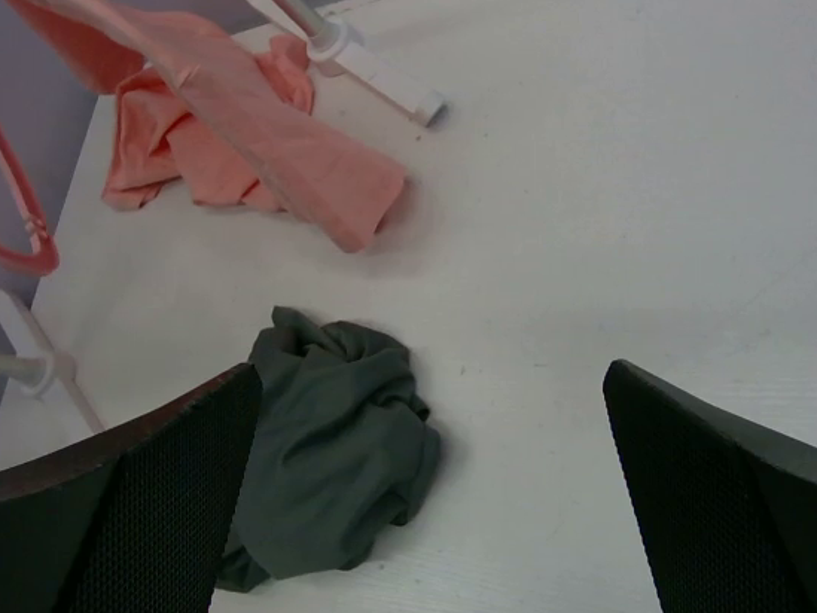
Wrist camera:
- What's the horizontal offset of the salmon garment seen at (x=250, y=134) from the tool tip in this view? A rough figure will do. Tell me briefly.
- Close to 13 centimeters left.
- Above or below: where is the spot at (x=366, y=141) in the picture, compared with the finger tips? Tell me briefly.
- In the picture, the spot at (x=366, y=141) is above the finger tips.
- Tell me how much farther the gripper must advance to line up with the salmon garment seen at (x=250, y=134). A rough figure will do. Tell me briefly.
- Around 26 centimeters forward.
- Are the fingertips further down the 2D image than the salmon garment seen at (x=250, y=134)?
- Yes.
